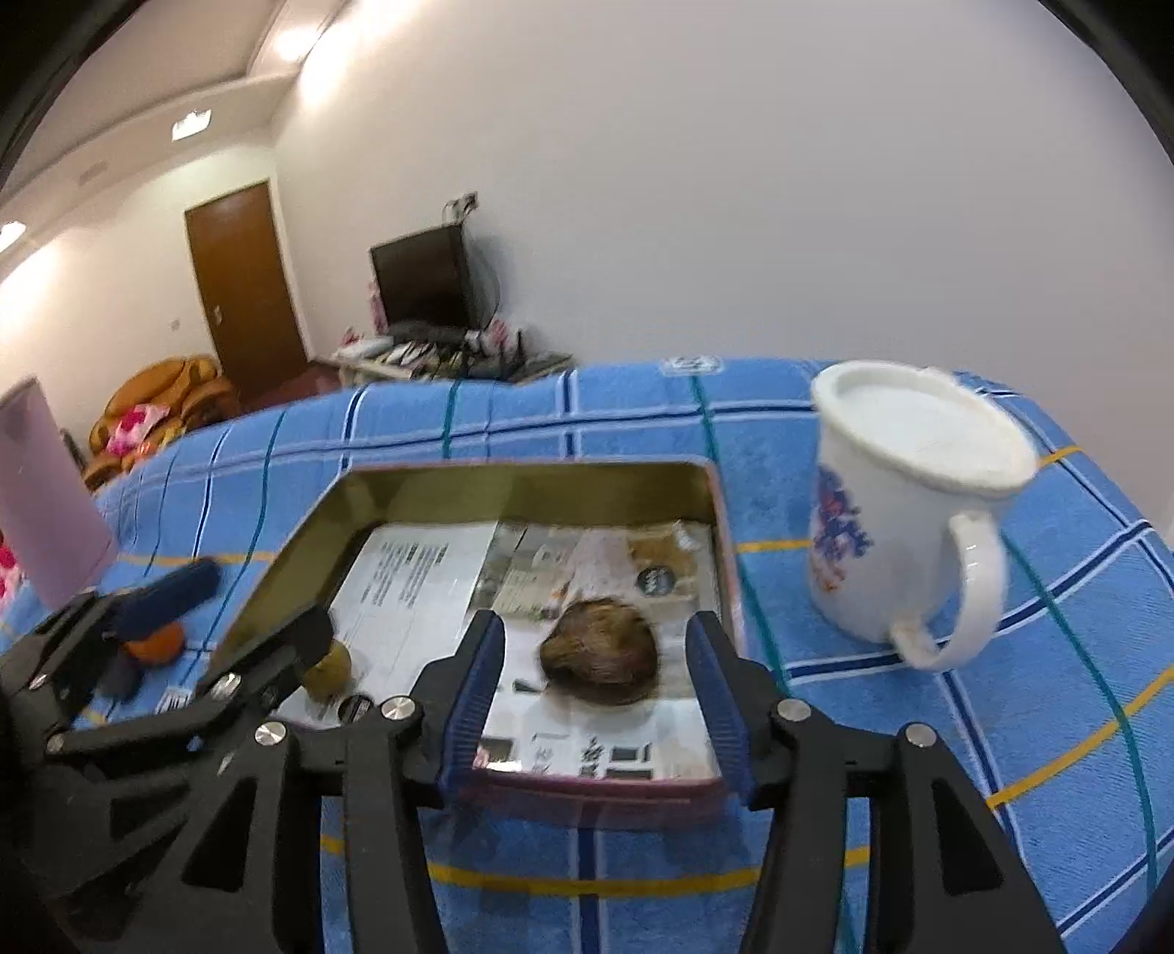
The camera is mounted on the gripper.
In reality, the dark brown wrinkled fruit at <597, 649> is 0.04 meters wide.
Checking the tin at <514, 484> against the white mug at <909, 505>, the one with less depth is the white mug.
